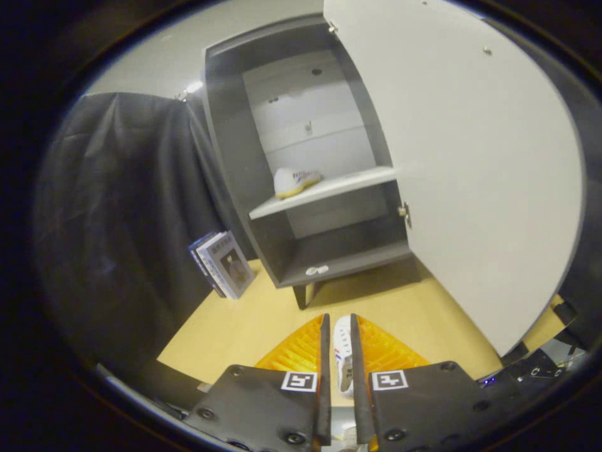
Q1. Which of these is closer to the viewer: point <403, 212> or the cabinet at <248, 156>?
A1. Point <403, 212>

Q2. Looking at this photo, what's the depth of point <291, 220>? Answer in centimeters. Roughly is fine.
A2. Around 73 cm

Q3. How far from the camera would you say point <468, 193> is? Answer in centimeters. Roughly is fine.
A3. Around 16 cm

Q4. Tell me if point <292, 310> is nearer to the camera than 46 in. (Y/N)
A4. Y

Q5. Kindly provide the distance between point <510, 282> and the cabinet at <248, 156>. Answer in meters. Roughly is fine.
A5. Around 0.60 m

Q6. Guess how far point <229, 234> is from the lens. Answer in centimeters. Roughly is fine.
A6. Around 78 cm

